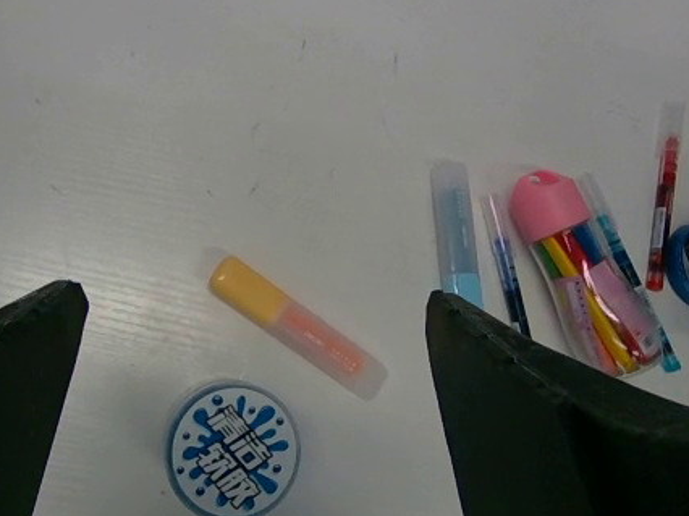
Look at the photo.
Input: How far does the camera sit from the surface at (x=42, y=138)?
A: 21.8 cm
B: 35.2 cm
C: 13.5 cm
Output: B
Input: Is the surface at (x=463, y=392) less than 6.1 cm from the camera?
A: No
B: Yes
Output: A
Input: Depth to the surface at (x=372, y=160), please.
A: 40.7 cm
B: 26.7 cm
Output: A
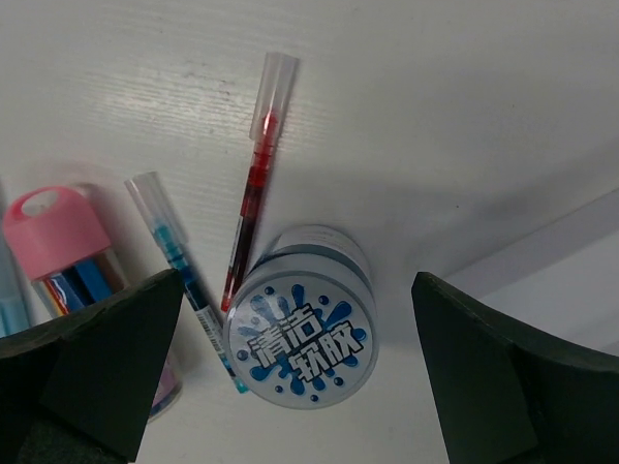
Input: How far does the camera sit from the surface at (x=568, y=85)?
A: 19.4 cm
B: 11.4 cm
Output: A
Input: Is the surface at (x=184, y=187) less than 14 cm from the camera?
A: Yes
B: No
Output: B
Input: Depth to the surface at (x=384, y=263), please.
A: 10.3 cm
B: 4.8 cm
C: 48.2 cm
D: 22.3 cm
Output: D
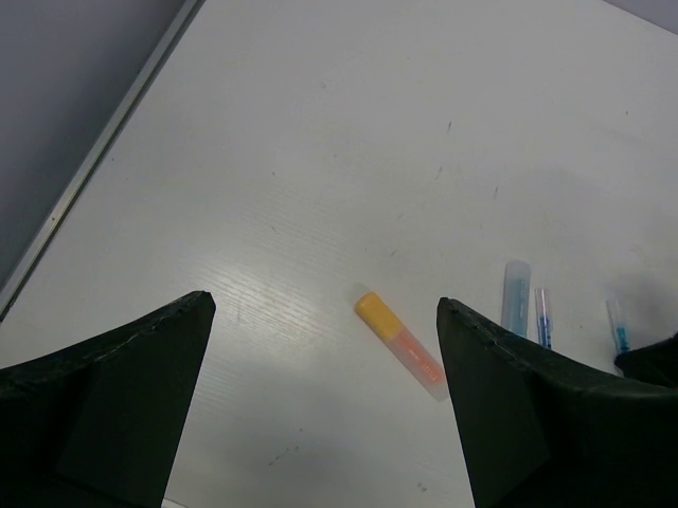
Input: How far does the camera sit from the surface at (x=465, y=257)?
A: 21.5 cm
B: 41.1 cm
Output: B
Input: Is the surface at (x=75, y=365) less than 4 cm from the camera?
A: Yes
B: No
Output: B
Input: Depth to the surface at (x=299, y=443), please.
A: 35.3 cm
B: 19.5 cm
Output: A
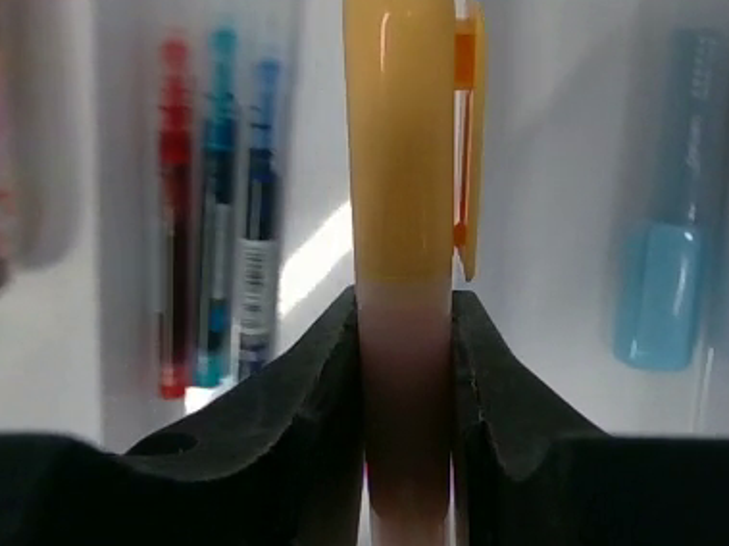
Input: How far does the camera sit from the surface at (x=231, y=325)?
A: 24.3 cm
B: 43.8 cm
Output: A
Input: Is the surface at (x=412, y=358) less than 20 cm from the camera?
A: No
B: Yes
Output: B
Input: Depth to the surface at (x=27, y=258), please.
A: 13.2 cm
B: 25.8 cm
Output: B
